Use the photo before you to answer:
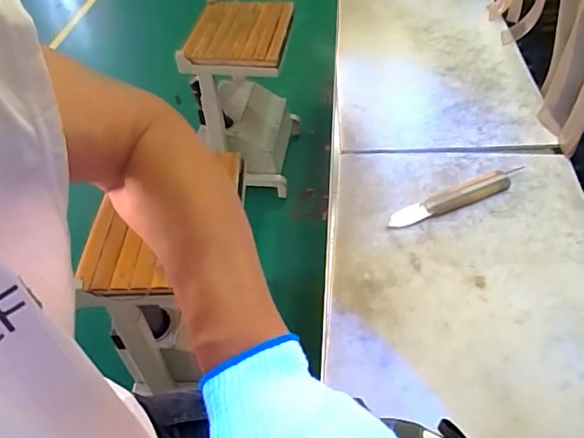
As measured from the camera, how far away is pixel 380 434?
0.943 ft

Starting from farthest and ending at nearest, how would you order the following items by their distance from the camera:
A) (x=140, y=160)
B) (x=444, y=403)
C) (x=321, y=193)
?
(x=321, y=193) → (x=444, y=403) → (x=140, y=160)

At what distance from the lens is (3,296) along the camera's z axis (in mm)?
272

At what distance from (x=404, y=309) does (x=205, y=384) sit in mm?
266

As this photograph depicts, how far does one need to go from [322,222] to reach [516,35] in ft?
2.88

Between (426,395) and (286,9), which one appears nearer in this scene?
(426,395)

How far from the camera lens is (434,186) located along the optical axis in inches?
24.67

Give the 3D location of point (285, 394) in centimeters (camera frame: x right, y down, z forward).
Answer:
(-0.4, 10.6, 29.9)

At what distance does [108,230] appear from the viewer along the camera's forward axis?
2.994 feet

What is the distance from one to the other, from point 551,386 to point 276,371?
0.926 feet

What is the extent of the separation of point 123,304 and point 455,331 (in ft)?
2.04

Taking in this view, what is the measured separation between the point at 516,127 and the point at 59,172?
0.61 meters

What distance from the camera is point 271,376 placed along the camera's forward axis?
1.009 feet

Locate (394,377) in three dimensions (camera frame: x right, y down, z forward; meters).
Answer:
(0.094, 0.146, 0.458)

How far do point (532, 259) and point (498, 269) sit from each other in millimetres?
42

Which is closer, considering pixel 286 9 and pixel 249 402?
pixel 249 402

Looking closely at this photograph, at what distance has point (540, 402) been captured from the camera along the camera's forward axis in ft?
1.43

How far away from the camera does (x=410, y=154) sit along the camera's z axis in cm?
67.6

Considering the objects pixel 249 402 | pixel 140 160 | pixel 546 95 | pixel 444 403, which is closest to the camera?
pixel 249 402

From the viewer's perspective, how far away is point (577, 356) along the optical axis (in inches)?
18.17

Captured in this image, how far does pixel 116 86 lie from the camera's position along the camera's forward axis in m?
0.38

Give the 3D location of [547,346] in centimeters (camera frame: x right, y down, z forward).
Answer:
(24.3, 12.1, 47.3)
